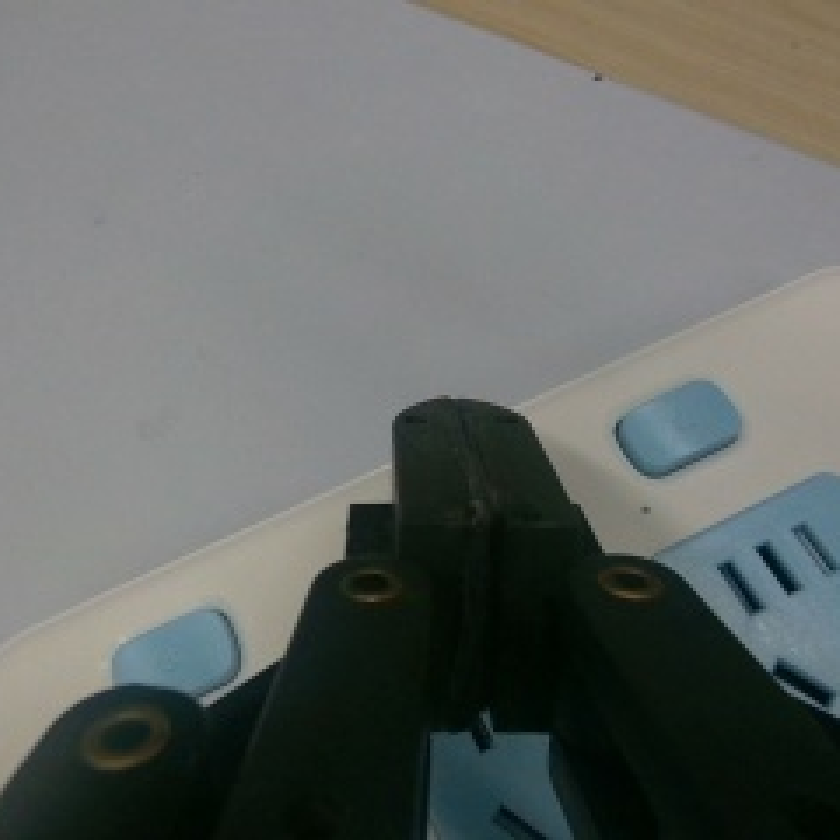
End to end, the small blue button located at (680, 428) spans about eighteen millimetres.
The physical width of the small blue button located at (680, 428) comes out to eleven millimetres.
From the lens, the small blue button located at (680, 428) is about one hundred seventeen millimetres away.
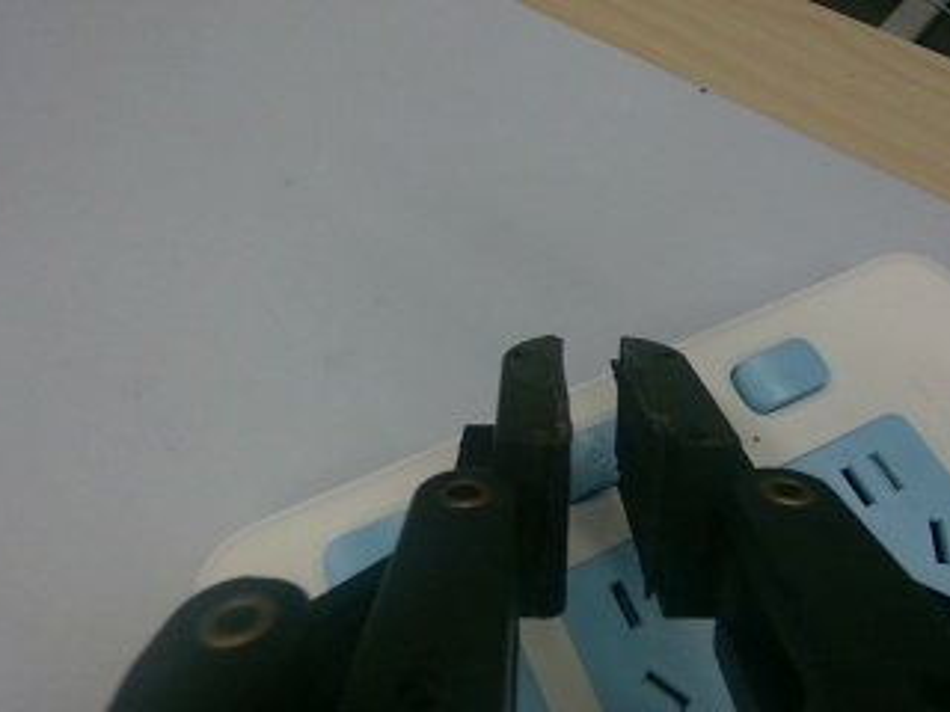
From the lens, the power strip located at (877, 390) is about one hundred twenty-seven millimetres away.
